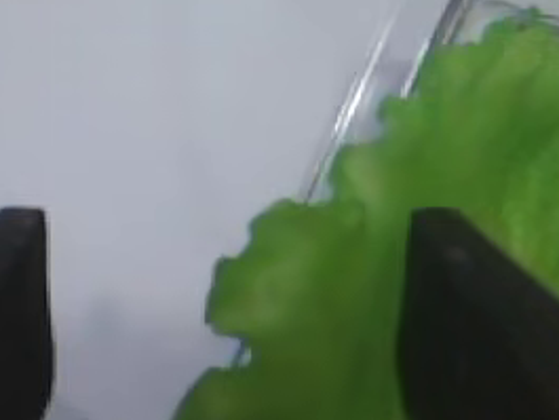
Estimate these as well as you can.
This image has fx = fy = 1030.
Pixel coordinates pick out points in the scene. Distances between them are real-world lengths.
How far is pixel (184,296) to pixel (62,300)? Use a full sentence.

The vector from pixel (184,296) to pixel (62,300) has a length of 3.6 cm.

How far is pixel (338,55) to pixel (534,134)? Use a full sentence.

The vector from pixel (338,55) to pixel (534,134) has a length of 9.0 cm.

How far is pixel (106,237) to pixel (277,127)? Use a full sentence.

The vector from pixel (106,237) to pixel (277,127) has a length of 5.4 cm.

